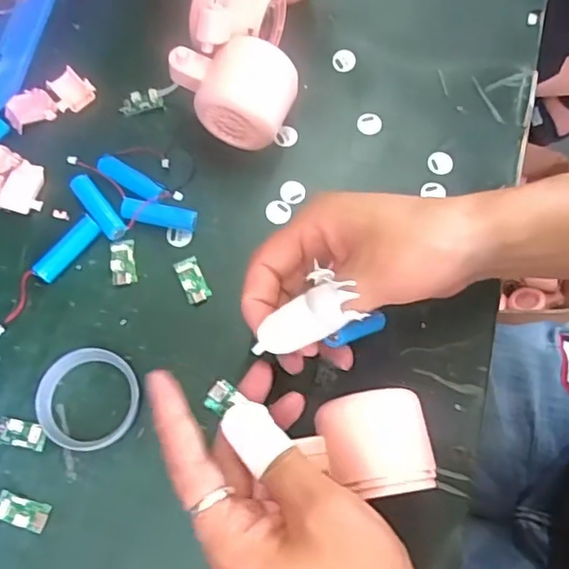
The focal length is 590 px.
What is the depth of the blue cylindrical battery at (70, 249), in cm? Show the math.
Edge pixels: (38, 278), (95, 222)
Real span ≈ 5.2 cm
Apparent span = √((95 − 38)² + (278 − 222)²) = 80 px
Depth = focal length × real span ÷ apparent span = 590 × 5.2 ÷ 80 = 38.4 cm
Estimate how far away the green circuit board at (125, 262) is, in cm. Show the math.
Edge pixels: (121, 240), (125, 285)
Real span ≈ 2.9 cm
Apparent span = √((125 − 121)² + (285 − 240)²) = 45 px
Depth = focal length × real span ÷ apparent span = 590 × 2.9 ÷ 45 = 38.0 cm
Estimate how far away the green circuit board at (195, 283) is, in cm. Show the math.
Edge pixels: (183, 259), (202, 303)
Real span ≈ 3.0 cm
Apparent span = √((202 − 183)² + (303 − 259)²) = 48 px
Depth = focal length × real span ÷ apparent span = 590 × 3.0 ÷ 48 = 36.9 cm
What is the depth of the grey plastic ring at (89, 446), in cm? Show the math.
Edge pixels: (34, 399), (139, 399)
Real span ≈ 6.2 cm
Apparent span = 139 − 34 = 105 px
Depth = focal length × real span ÷ apparent span = 590 × 6.2 ÷ 105 = 34.8 cm
